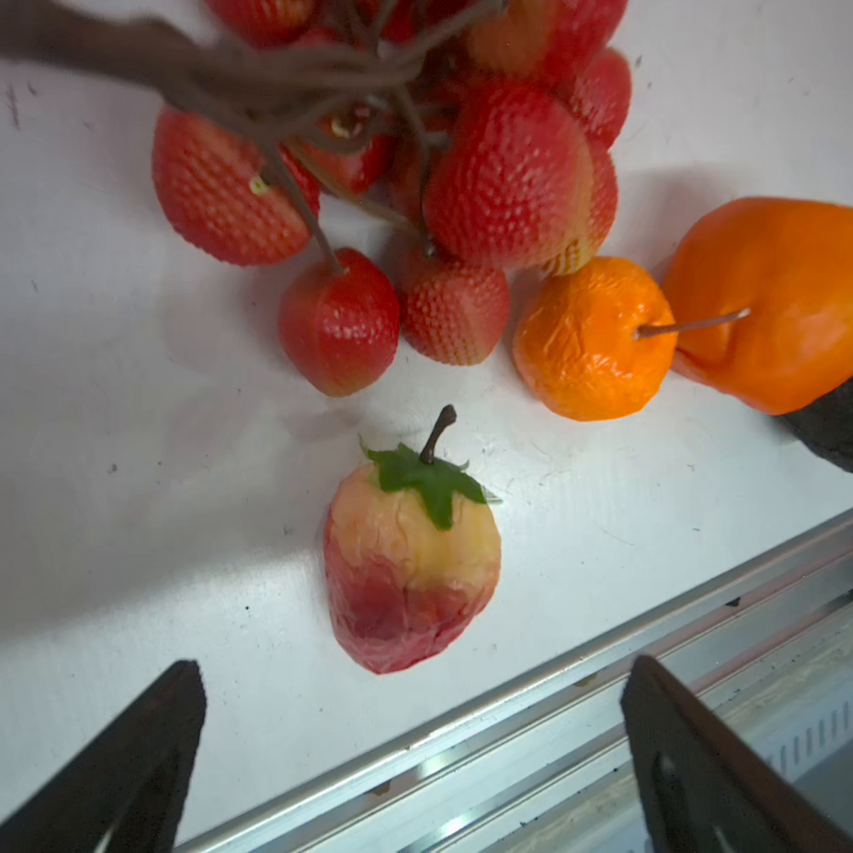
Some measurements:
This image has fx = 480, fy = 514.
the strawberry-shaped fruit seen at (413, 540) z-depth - 12.5 centimeters
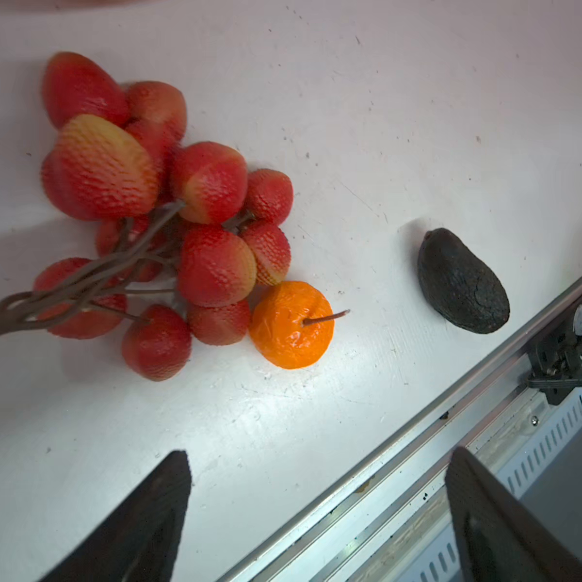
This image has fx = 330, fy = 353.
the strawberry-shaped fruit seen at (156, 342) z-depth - 17.1 centimeters
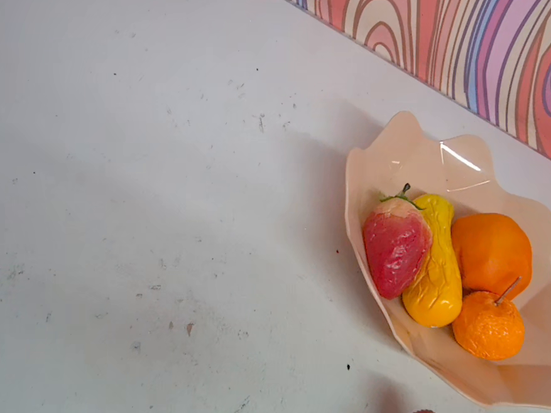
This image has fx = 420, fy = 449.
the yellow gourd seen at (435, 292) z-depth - 33.8 centimeters
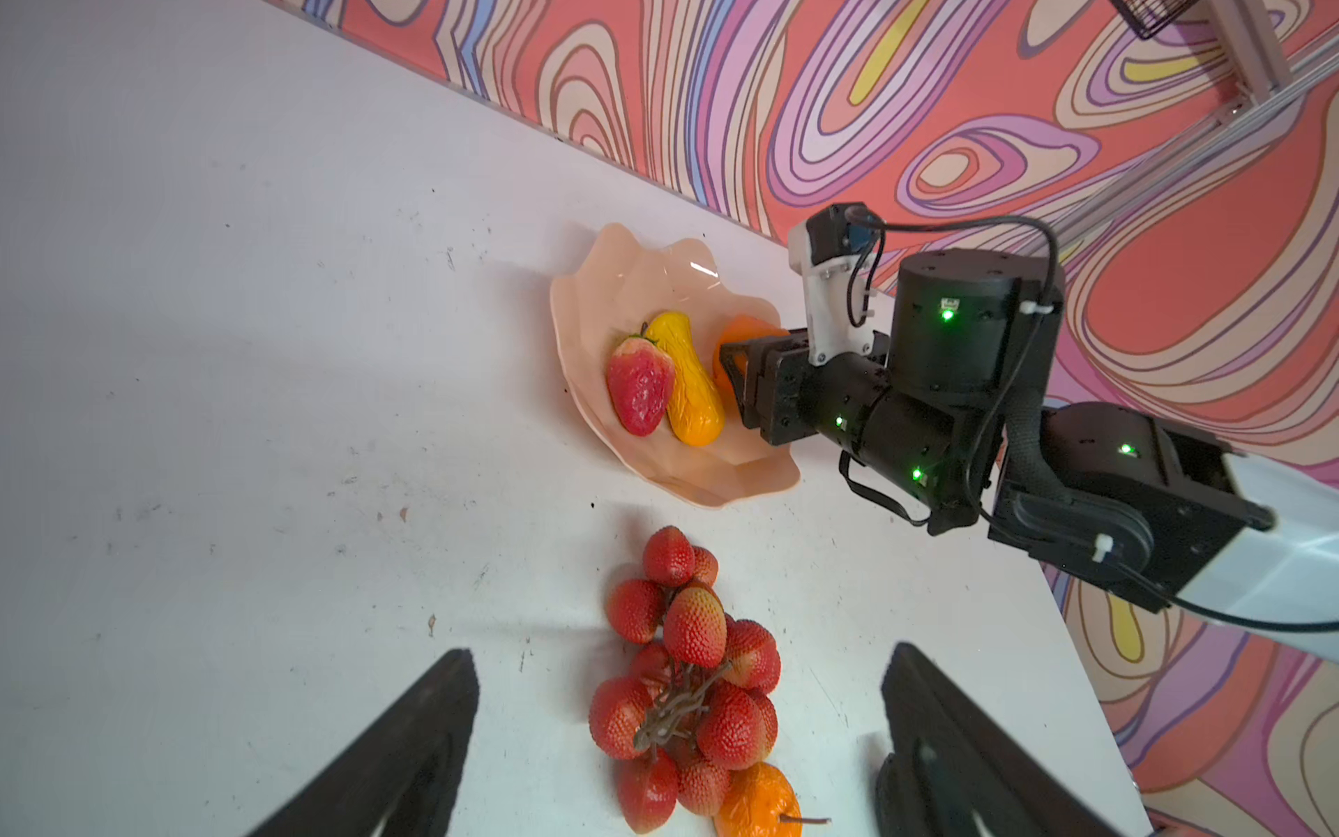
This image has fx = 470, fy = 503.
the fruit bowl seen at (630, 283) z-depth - 42.9 centimeters
